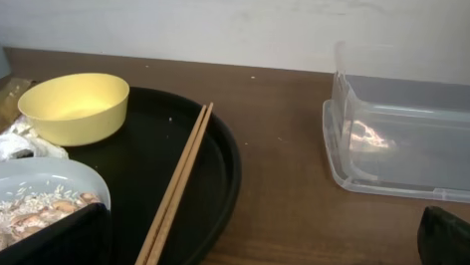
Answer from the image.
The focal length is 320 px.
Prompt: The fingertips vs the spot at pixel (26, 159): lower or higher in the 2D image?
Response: lower

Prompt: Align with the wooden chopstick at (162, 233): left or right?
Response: left

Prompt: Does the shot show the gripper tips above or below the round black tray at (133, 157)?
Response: below

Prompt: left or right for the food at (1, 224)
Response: left

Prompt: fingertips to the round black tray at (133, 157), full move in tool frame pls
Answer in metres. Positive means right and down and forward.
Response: -0.151, +0.142, +0.240

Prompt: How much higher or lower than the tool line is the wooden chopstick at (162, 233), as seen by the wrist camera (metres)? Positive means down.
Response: +0.145

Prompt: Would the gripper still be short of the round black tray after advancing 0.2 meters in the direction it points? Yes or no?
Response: yes

